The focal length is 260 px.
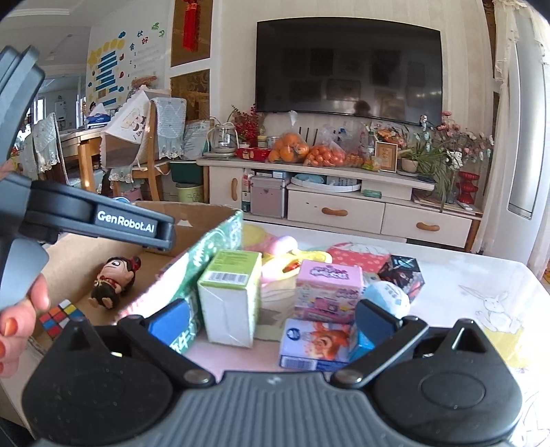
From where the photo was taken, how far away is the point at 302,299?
10.44 inches

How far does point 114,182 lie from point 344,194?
1.517 m

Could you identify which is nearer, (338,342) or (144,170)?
(338,342)

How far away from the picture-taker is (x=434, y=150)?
3.952 ft

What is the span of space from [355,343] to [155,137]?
1.560m

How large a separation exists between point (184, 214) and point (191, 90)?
5.520 feet

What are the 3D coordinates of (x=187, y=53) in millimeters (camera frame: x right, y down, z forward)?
(-649, -1412, 1459)

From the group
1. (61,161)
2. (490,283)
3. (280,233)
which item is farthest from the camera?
(61,161)

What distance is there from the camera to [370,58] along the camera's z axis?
1135mm

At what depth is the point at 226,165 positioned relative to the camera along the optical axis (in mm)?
1422

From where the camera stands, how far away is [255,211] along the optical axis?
146.3 centimetres

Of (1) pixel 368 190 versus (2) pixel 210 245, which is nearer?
(2) pixel 210 245

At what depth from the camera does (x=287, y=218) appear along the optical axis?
1.443 metres

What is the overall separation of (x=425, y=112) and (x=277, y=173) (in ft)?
3.199

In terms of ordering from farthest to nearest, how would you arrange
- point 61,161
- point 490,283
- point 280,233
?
point 61,161 → point 280,233 → point 490,283

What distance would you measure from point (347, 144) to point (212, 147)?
2.722 ft

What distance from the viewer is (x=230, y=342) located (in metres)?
0.254

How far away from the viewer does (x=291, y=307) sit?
311mm

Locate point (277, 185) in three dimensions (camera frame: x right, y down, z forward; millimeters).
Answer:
(24, -297, 1356)

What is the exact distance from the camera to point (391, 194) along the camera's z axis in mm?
1263

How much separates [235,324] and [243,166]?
1.249 metres

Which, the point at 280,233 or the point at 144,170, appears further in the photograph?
the point at 144,170

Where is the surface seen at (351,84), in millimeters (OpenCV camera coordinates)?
(457, -913, 1243)
